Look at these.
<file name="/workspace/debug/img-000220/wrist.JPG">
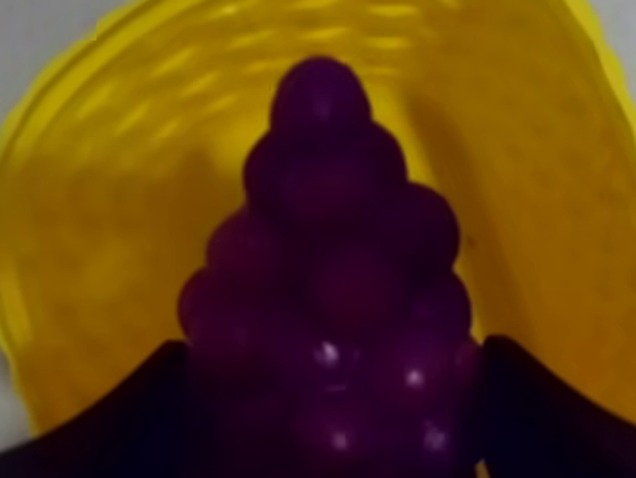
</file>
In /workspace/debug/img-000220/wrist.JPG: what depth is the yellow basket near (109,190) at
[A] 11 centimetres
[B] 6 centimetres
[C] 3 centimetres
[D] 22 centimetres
D
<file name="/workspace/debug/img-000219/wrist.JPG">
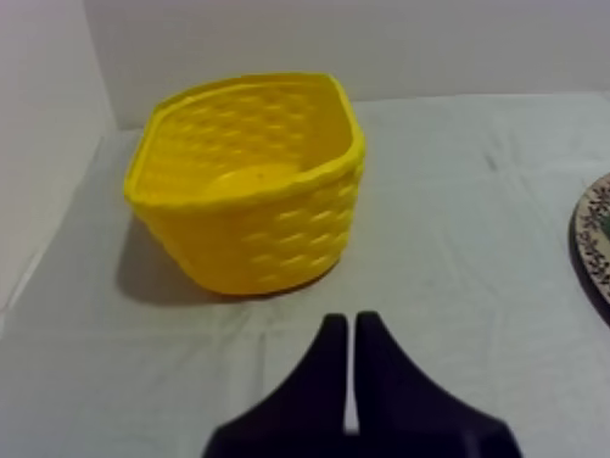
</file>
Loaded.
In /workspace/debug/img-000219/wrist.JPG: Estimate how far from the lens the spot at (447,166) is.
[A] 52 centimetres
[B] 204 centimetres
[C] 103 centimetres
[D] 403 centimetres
A
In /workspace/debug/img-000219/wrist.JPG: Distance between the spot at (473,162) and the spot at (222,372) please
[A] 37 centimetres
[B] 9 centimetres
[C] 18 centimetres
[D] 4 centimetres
A
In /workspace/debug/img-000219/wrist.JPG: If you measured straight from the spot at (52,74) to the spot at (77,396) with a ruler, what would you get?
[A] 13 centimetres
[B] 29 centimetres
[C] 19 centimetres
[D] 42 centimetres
D
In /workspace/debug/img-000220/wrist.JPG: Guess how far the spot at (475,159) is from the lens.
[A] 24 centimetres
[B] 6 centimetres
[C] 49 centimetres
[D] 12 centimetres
A
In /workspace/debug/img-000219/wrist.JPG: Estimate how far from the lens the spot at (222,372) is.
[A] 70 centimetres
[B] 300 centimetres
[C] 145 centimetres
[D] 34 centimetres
D
